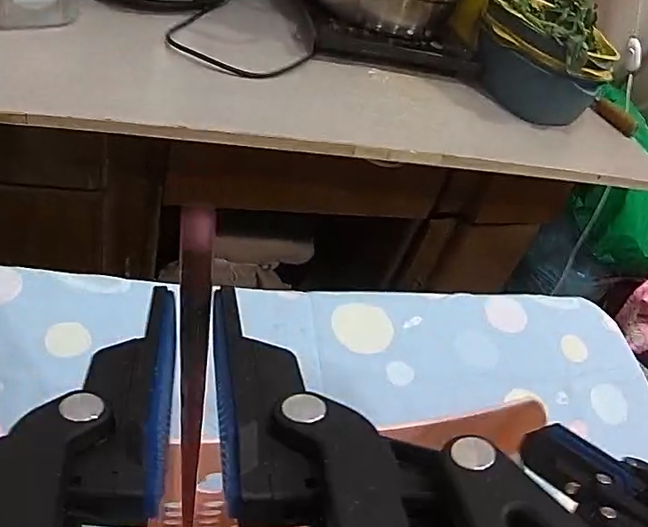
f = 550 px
which nearer the spot at column 137, row 229 or the spot at column 276, row 452	the spot at column 276, row 452
the spot at column 238, row 247 vs the spot at column 502, row 336 depth delta	0.637 m
the spot at column 28, row 449 camera distance	0.063 m
the spot at column 362, row 434 camera range	0.077 m
the spot at column 88, row 435 depth from viewpoint	0.071 m
